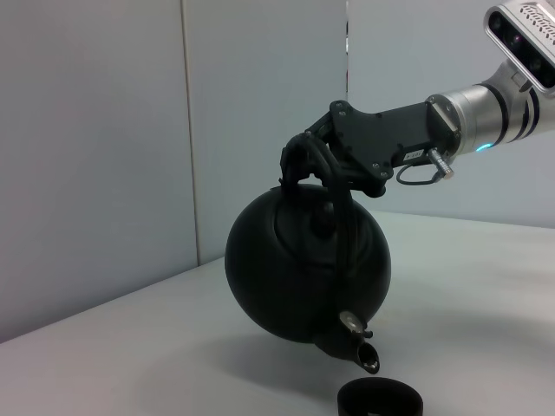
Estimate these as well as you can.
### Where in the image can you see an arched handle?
294,159

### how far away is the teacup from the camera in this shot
Approx. 34.3 centimetres

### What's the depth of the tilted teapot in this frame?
Approx. 35.5 centimetres

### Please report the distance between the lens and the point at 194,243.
Approx. 69.2 centimetres

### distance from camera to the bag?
No bag in view, so I can't say.

